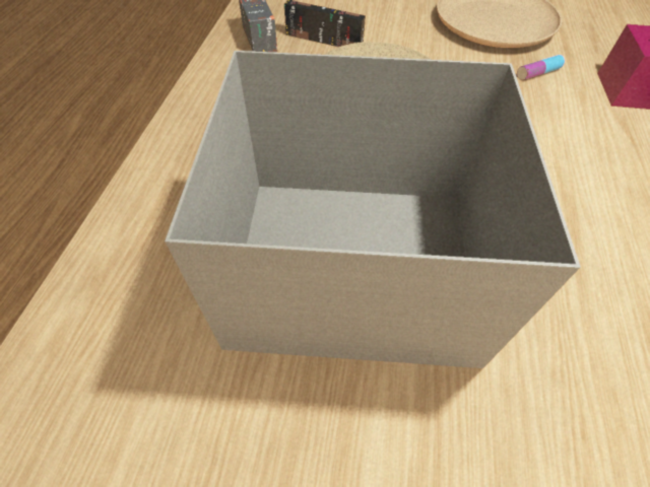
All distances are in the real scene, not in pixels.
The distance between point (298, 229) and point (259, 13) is 13.4 inches.
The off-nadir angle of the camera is 35°.
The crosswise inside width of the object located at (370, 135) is 7.0 inches.
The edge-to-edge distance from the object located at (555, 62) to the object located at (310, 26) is 8.5 inches.
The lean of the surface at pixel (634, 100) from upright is 0°.
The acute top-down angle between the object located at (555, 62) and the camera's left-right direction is 26°.
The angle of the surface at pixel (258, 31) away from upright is 0°.
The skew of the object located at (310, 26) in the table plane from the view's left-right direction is 22°.
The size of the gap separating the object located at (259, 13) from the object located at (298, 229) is 10.0 inches.
